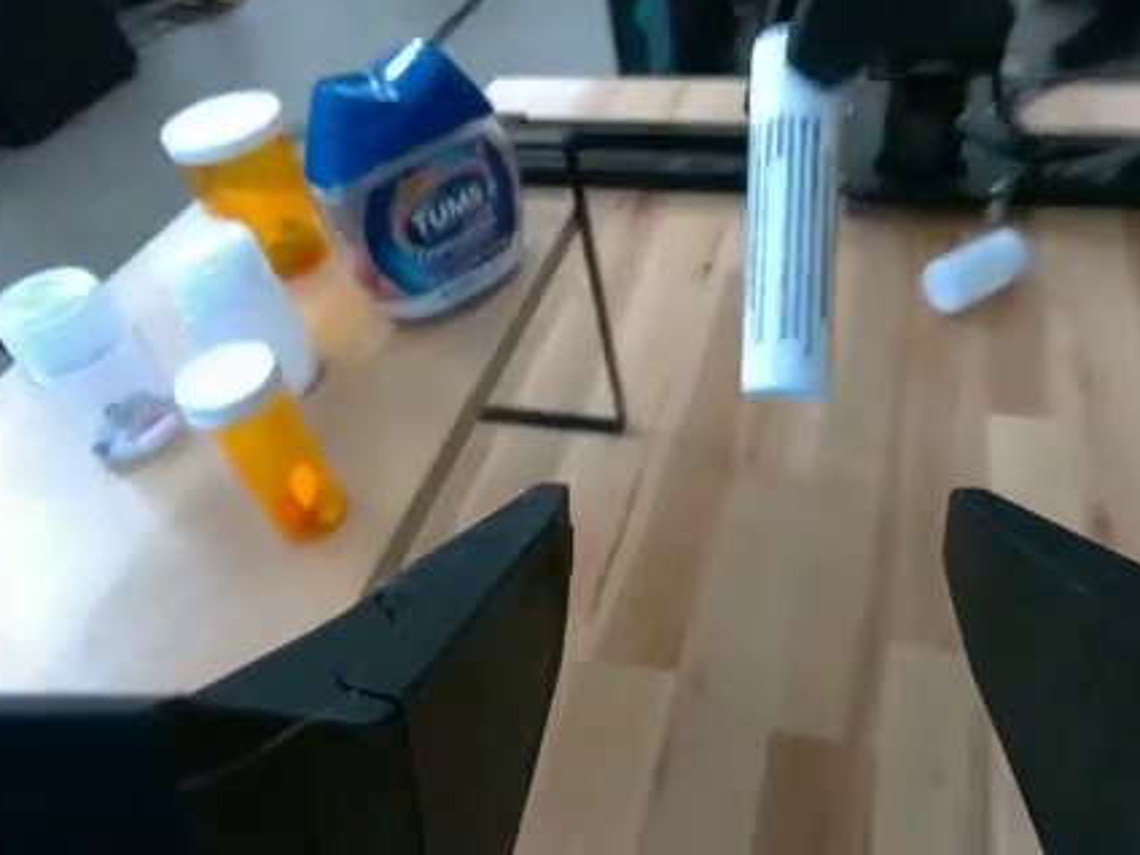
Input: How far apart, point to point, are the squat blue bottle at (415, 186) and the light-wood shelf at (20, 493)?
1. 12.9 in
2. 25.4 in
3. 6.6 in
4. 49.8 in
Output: 3.
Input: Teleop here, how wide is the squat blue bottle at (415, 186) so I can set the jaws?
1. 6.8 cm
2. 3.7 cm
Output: 1.
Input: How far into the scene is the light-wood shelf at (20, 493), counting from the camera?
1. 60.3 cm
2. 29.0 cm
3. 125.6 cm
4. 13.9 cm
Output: 2.
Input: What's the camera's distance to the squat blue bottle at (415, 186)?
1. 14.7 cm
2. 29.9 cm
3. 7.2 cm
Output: 2.
